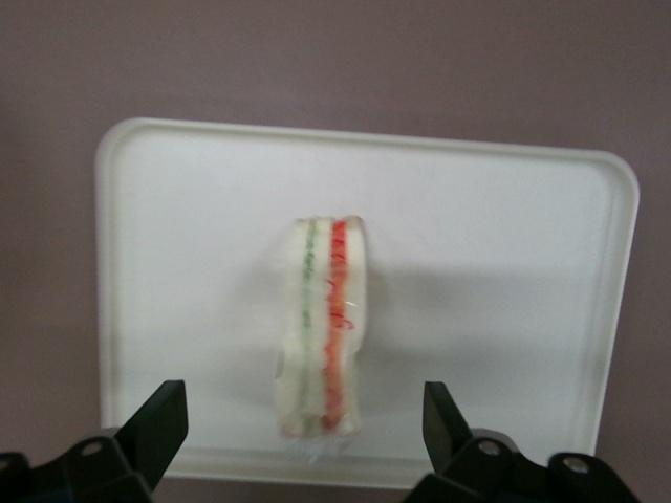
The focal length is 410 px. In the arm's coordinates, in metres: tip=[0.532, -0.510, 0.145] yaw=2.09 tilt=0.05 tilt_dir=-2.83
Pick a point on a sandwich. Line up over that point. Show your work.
Sandwich: pixel (320, 335)
Going straight down, the gripper lands at: (317, 315)
Offset right in the picture ~ 0.001 m
Offset up in the picture ~ -0.014 m
Picture right, in the arm's axes = (cos(yaw), sin(yaw)) = (cos(2.09), sin(2.09)) = (-0.496, 0.868)
Picture up, in the arm's axes = (-sin(yaw), cos(yaw)) = (-0.868, -0.496)
Move = offset right * picture right + offset up * picture up = 0.001 * (-0.496, 0.868) + (-0.014) * (-0.868, -0.496) = (0.012, 0.008) m
Target = tip + move = (0.532, -0.510) + (0.012, 0.008) = (0.544, -0.502) m
Distance to move = sqrt(0.012**2 + 0.008**2) = 0.014 m
Lined up before moving (within 0.02 m)? 0.014 < 0.02, so yes
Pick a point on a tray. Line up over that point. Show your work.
Tray: pixel (503, 210)
Going straight down, the gripper lands at: (317, 315)
Offset right in the picture ~ 0.137 m
Offset up in the picture ~ 0.069 m
Picture right, in the arm's axes = (cos(yaw), sin(yaw)) = (cos(2.09), sin(2.09)) = (-0.496, 0.868)
Picture up, in the arm's axes = (-sin(yaw), cos(yaw)) = (-0.868, -0.496)
Move = offset right * picture right + offset up * picture up = 0.137 * (-0.496, 0.868) + 0.069 * (-0.868, -0.496) = (-0.128, 0.085) m
Target = tip + move = (0.532, -0.510) + (-0.128, 0.085) = (0.404, -0.425) m
Distance to move = sqrt((-0.128)**2 + 0.085**2) = 0.154 m
Lined up before moving (within 0.02 m)? 0.154 >= 0.02, so no
